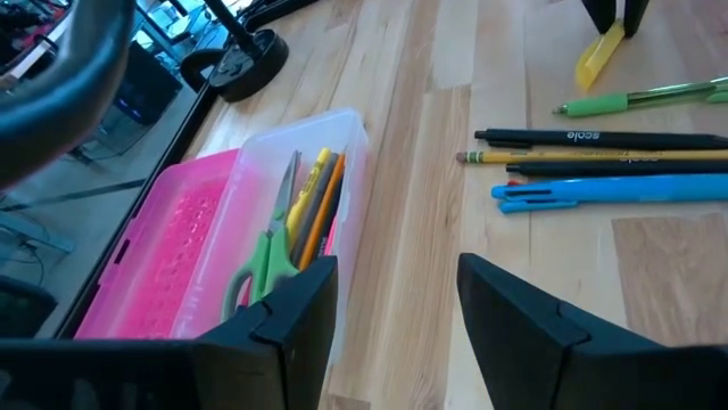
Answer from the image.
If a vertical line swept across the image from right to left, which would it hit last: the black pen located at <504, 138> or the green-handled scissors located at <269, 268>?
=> the green-handled scissors
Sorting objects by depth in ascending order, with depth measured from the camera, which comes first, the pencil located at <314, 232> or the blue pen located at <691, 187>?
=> the blue pen
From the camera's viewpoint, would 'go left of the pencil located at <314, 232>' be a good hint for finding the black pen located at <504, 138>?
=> no
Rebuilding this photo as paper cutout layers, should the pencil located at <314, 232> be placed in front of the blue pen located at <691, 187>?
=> no
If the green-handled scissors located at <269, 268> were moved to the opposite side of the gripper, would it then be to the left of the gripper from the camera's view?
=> no
